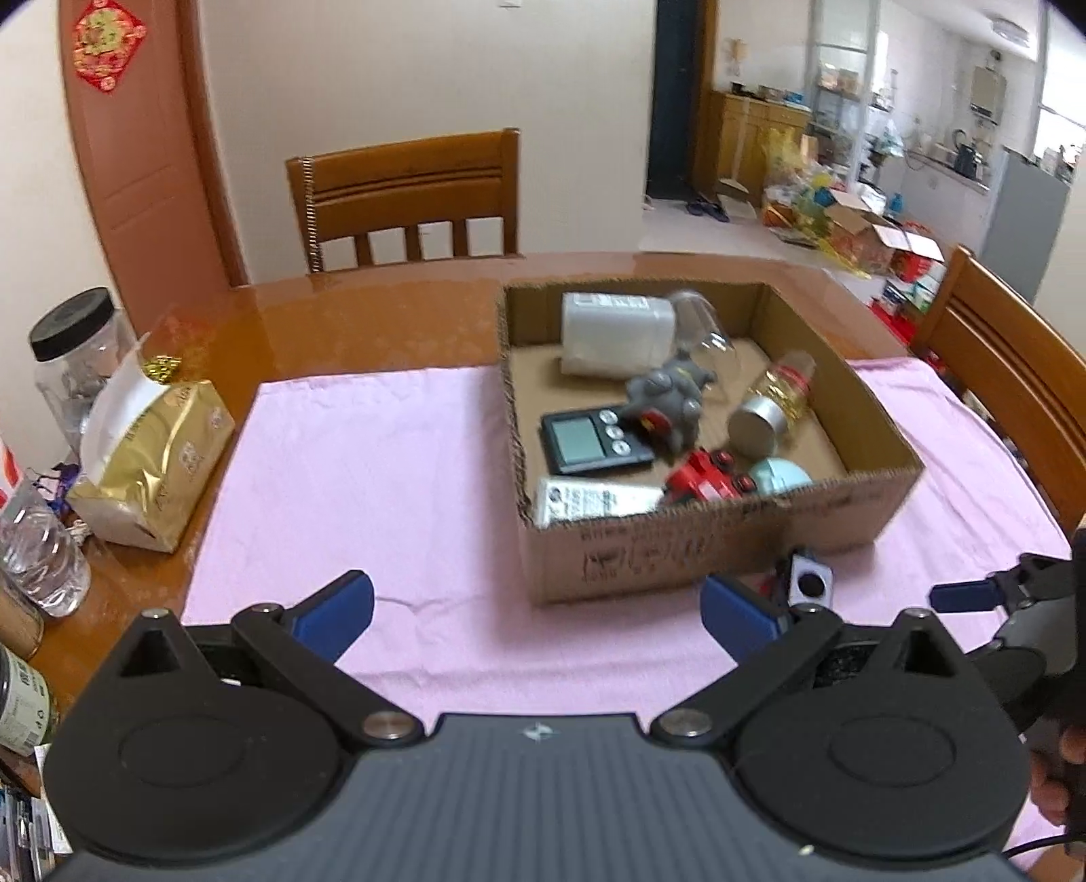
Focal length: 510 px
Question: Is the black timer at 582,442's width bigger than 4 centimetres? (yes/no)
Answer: yes

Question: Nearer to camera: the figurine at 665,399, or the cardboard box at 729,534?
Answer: the cardboard box

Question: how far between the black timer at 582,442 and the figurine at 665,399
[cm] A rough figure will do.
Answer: roughly 6 centimetres

